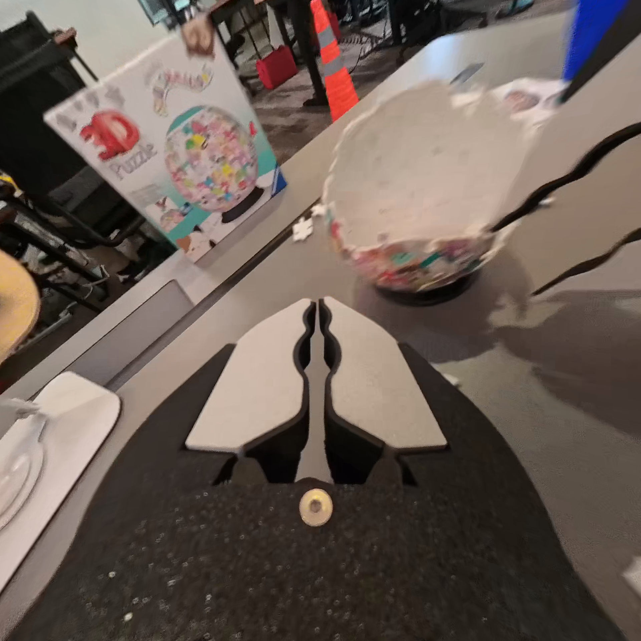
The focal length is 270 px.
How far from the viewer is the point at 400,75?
0.502m

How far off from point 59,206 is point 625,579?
172.7cm

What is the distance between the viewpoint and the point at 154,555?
4.3 cm

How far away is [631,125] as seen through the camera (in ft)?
0.298

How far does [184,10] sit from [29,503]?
4.731 meters

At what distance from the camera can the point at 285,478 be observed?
182 millimetres

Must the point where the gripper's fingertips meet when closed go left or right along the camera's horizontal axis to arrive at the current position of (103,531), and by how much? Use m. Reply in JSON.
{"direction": "left", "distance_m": 0.038}

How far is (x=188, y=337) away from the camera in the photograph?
30.4 centimetres

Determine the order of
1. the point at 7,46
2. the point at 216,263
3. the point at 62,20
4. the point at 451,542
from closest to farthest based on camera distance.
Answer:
the point at 451,542
the point at 216,263
the point at 7,46
the point at 62,20

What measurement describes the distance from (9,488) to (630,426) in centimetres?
48.2

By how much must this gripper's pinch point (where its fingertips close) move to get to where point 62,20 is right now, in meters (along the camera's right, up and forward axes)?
(-3.497, 4.069, 3.510)

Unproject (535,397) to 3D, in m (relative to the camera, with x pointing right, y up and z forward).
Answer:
(0.126, -0.045, 0.158)

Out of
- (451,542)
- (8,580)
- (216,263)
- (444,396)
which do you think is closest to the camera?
(451,542)

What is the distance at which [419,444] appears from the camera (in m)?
0.064

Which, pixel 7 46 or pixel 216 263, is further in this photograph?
pixel 7 46

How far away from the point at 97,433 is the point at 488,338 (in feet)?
1.181

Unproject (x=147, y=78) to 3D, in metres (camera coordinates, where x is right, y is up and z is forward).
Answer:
(-0.175, 0.244, 0.272)

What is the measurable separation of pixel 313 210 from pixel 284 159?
2.127 metres

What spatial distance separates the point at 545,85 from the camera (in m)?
0.322

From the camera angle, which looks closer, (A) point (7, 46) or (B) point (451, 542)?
(B) point (451, 542)

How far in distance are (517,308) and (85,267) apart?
270.5cm

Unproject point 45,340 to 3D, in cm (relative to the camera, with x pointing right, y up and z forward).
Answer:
(-198.4, -14.1, 194.1)

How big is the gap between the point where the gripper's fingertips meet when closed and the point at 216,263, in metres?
0.276

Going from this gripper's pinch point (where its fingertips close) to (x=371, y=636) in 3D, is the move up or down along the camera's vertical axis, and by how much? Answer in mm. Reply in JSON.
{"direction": "down", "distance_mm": 52}

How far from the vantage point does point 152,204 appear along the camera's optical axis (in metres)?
0.326

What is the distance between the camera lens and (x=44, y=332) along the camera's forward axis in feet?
6.317
